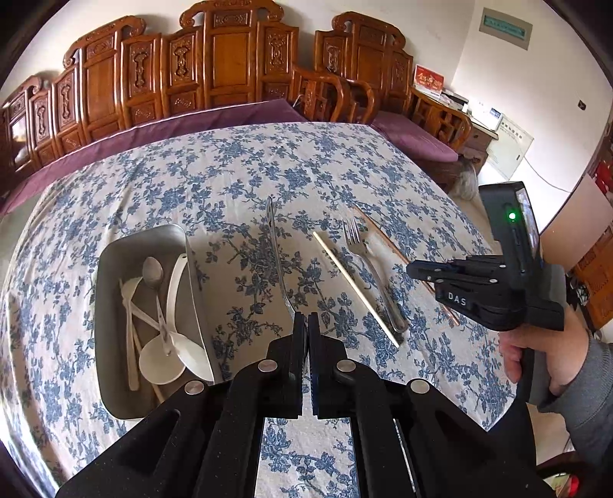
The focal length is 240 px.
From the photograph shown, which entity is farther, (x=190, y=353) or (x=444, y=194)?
(x=444, y=194)

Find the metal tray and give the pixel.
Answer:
(111, 261)

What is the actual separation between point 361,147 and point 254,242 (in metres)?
0.415

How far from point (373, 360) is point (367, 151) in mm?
504

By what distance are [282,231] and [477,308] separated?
0.266 meters

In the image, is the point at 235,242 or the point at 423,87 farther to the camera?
the point at 423,87

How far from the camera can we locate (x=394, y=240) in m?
0.359

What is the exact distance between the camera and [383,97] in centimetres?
117.2

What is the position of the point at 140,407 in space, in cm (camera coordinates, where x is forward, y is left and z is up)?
(16.5, 17.4, -15.4)

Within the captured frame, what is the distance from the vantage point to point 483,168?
1.337 meters

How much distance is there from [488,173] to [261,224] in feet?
6.079

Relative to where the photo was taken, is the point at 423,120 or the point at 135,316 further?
the point at 423,120

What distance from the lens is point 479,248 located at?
0.388m

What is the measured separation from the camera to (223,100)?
935 mm

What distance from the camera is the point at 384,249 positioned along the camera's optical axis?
344mm

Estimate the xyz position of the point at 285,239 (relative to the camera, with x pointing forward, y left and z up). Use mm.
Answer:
(327, 29, 29)

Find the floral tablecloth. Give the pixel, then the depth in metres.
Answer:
(230,184), 0.388 metres

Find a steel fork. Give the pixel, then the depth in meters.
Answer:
(277, 249), 0.316 meters

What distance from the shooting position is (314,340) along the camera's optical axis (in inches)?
3.90

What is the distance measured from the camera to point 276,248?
0.316 metres
